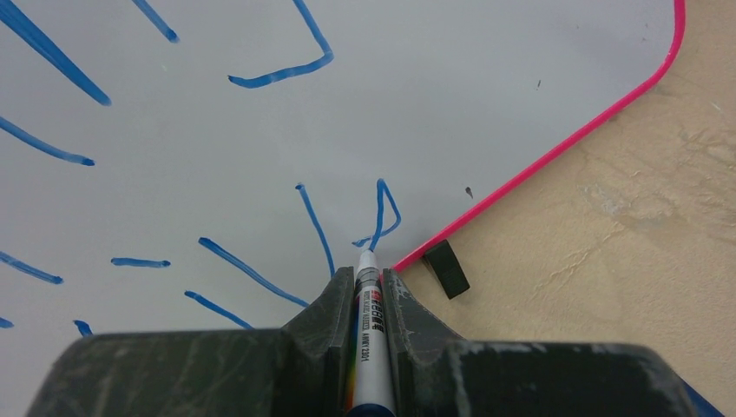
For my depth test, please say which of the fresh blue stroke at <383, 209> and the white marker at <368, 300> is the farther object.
The fresh blue stroke

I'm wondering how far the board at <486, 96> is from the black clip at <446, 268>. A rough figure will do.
9 cm

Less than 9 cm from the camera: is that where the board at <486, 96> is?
Nope

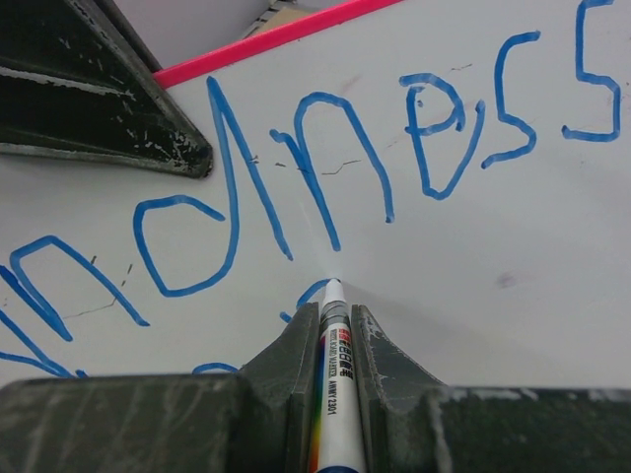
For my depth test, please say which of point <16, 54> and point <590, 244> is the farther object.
Point <590, 244>

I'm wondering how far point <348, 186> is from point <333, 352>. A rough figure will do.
8 cm

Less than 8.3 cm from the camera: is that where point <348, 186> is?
Nope

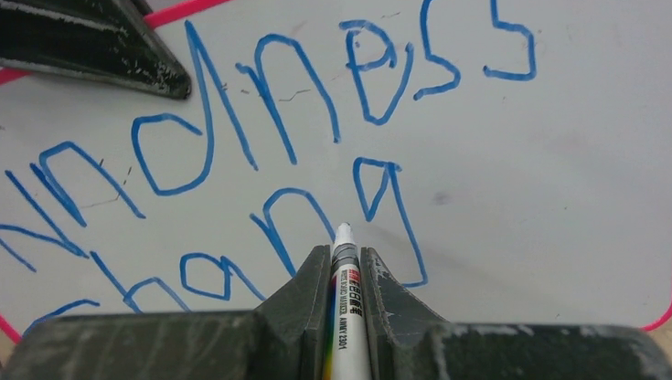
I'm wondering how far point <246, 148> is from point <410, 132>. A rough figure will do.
8 cm

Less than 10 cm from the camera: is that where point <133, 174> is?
Nope

